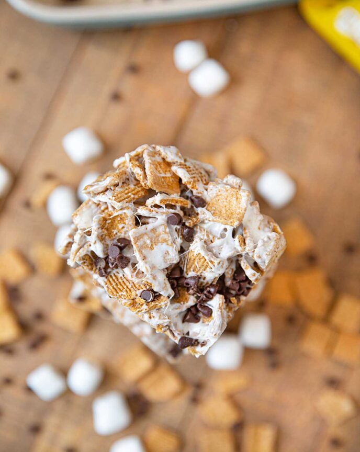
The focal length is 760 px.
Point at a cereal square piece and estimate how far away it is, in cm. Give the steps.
Pixel: (313, 292)
Opposite edges: (307, 269), (321, 318)
Size in pixels = sqrt((321 - 307)^2 + (318 - 269)^2) = 51 px
True size: about 1.5 cm
Depth = focal length * true size / size in pixels = 760 * 1.5 / 51 = 22.4 cm
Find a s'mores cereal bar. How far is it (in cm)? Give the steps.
Pixel: (171, 246)
Opposite edges: (88, 185), (245, 298)
Size in pixels = sqrt((245 - 88)^2 + (298 - 185)^2) = 193 px
True size: about 4.7 cm
Depth = focal length * true size / size in pixels = 760 * 4.7 / 193 = 18.5 cm
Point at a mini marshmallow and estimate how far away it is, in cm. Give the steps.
Pixel: (110, 413)
Opposite edges: (106, 434), (115, 391)
Size in pixels = sqrt((115 - 106)^2 + (434 - 391)^2) = 44 px
True size: about 1.3 cm
Depth = focal length * true size / size in pixels = 760 * 1.3 / 44 = 22.5 cm
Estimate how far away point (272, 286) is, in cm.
23.1
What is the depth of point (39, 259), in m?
0.230
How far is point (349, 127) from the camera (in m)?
0.234
